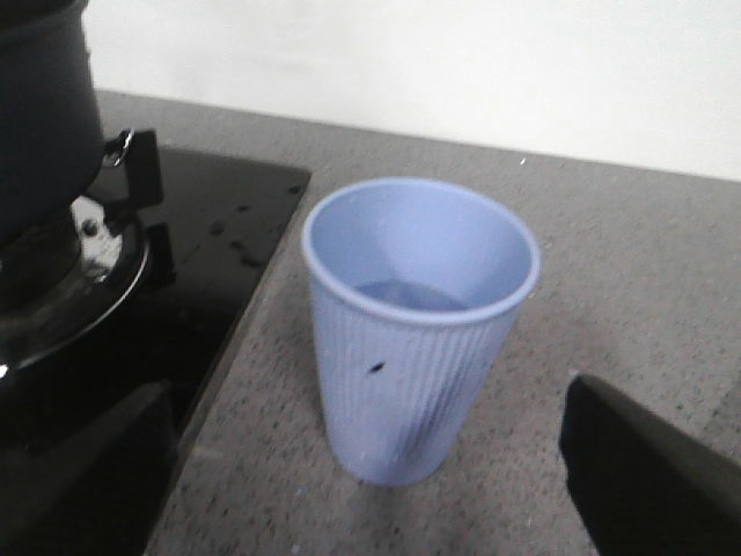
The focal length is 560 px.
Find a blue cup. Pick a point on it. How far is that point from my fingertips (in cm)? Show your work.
Where the fingertips would meet: at (378, 419), depth ≈ 11.7 cm
Blue cup: at (423, 266), depth ≈ 24.8 cm
Forward = object depth - fingertip depth = 24.8 - 11.7 = 13.1 cm
Right of the fingertips ≈ 2.0 cm
Down from the fingertips ≈ -3.1 cm
Total distance = √(forward² + right² + down²) = √(13.1² + 2.0² + (-3.1)²) = 13.6 cm
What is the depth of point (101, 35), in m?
0.507
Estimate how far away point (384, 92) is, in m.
0.510
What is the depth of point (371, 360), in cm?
18.6
